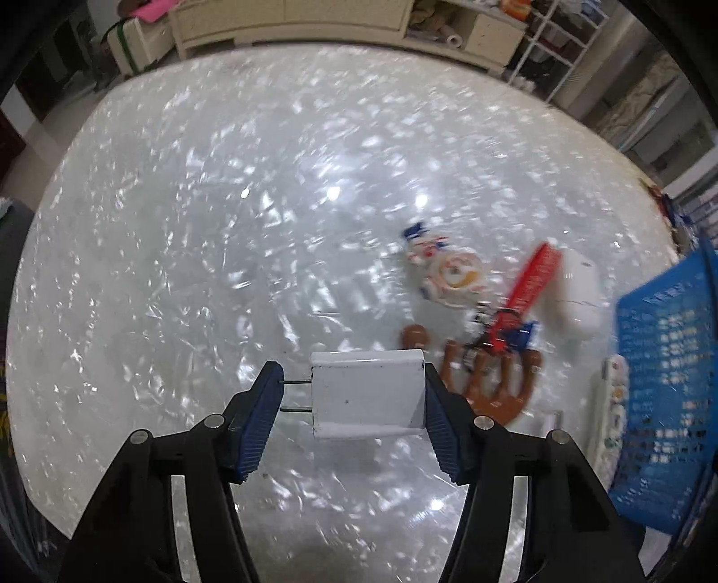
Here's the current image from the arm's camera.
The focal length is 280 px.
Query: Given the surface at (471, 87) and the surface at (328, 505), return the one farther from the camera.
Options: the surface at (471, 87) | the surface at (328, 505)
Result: the surface at (471, 87)
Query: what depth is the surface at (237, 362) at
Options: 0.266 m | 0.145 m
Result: 0.145 m
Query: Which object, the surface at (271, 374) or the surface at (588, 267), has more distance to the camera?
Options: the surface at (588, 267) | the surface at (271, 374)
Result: the surface at (588, 267)
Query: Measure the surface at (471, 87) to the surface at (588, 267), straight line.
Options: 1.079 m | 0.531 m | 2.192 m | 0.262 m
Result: 0.262 m
